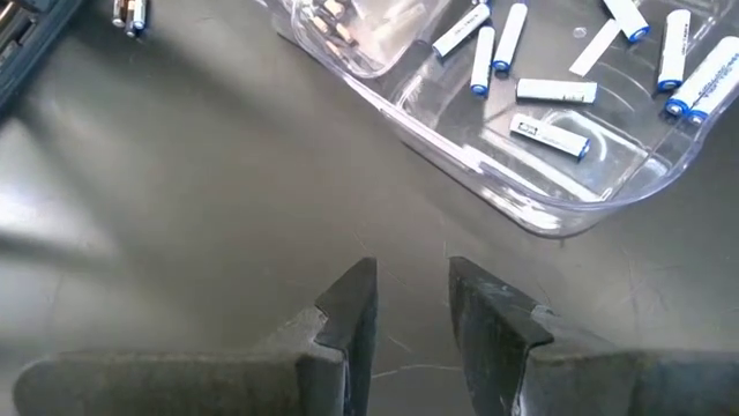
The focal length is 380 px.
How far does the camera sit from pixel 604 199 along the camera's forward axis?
20.1 centimetres

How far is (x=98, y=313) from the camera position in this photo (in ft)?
1.067

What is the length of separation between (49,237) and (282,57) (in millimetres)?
305

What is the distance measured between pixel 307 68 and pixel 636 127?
9.25 inches

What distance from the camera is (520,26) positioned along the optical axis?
239 mm

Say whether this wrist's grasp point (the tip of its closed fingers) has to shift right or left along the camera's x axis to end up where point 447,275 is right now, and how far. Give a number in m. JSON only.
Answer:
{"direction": "right", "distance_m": 0.032}

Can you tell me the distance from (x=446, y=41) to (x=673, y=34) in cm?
12.6

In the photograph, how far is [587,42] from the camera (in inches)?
8.85

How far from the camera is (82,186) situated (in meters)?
0.381

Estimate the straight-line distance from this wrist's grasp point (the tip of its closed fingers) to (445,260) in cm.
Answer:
12.3

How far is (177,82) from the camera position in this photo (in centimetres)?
36.6

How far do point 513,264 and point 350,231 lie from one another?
105mm

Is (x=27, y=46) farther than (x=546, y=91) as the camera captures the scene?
Yes

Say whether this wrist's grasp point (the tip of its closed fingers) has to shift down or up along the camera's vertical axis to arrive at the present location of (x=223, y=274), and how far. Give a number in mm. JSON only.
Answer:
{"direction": "down", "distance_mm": 30}

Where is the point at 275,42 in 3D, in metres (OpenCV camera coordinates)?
(-0.088, -0.149, 0.330)

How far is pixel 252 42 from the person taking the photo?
1.118ft

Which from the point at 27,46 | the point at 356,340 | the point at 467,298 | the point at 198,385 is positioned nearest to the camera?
the point at 198,385

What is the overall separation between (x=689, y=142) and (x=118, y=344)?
41.9 cm

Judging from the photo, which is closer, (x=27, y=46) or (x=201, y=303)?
(x=201, y=303)

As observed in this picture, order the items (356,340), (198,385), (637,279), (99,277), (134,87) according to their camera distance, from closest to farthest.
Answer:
(198,385), (356,340), (637,279), (99,277), (134,87)

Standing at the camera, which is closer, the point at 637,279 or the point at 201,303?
the point at 637,279

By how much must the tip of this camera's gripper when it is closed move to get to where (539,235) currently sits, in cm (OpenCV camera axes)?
(8.1, -0.5, 10.1)

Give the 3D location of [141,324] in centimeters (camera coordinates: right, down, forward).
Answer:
(-19.1, 9.2, 30.4)

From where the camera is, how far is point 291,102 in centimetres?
30.4

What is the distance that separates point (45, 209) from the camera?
0.394m

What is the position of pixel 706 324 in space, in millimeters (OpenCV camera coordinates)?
(155, 53, 174)

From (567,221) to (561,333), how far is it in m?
0.159
